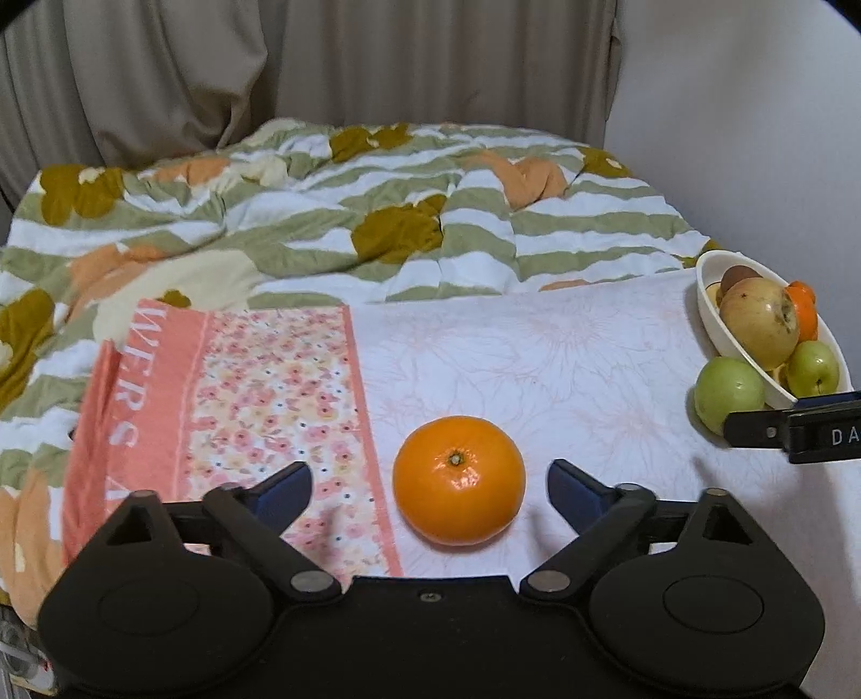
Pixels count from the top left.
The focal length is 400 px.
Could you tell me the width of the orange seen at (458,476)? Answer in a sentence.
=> The true width of the orange seen at (458,476) is 2.2 inches.
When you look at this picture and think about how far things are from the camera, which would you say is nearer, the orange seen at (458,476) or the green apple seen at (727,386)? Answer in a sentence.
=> Between the orange seen at (458,476) and the green apple seen at (727,386), the one that comes first in depth is the orange.
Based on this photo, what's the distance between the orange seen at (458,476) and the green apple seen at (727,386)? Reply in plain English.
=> Straight-line distance, the orange seen at (458,476) to the green apple seen at (727,386): 7.0 inches.
